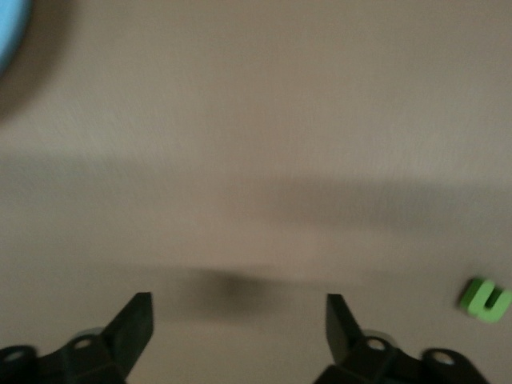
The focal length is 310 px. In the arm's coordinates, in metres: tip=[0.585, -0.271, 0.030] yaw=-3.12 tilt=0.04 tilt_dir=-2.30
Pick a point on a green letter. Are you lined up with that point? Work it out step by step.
Green letter: pixel (486, 298)
Where the gripper would land: (241, 287)
Gap right in the image ≈ 0.157 m
Gap up in the image ≈ -0.009 m
Image right, in the arm's axes = (cos(yaw), sin(yaw)) = (cos(-3.12), sin(-3.12)) = (-1.000, -0.022)
Image up, in the arm's axes = (-sin(yaw), cos(yaw)) = (0.022, -1.000)
Move = gap right × image right + gap up × image up = 0.157 × (-1.000, -0.022) + (-0.009) × (0.022, -1.000) = (-0.157, 0.006) m
New position = tip + move = (0.585, -0.271) + (-0.157, 0.006) = (0.428, -0.265) m
Distance to move = √((-0.157)² + 0.006²) = 0.157 m
Lined up (within 0.02 m)? 0.157 ≥ 0.02, so no
